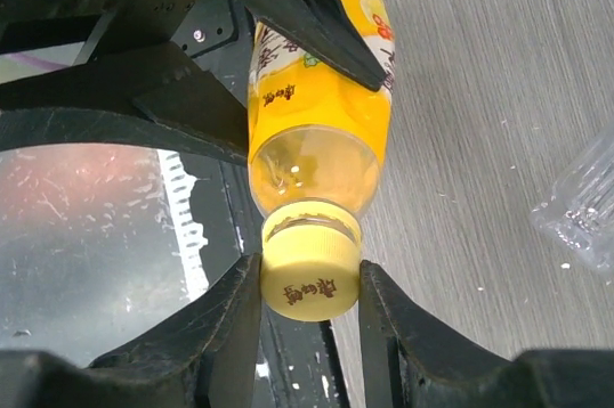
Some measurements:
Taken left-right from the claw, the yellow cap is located 1 millimetre to the right.
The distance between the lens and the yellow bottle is 167 millimetres.
